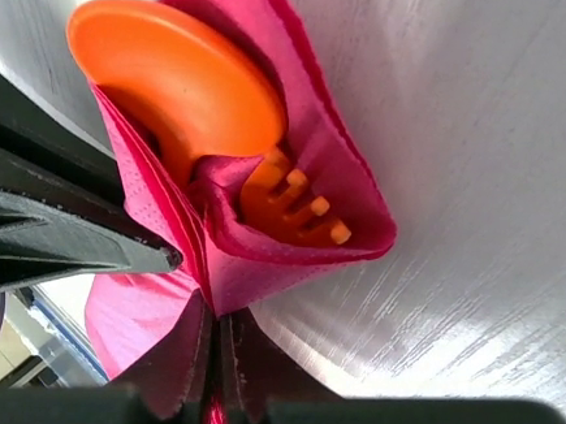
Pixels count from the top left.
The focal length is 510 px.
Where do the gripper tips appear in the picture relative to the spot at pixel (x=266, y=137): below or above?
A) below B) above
A
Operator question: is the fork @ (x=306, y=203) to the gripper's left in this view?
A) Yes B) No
B
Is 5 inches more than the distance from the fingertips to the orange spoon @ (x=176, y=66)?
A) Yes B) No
A
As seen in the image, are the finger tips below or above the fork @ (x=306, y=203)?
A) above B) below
B
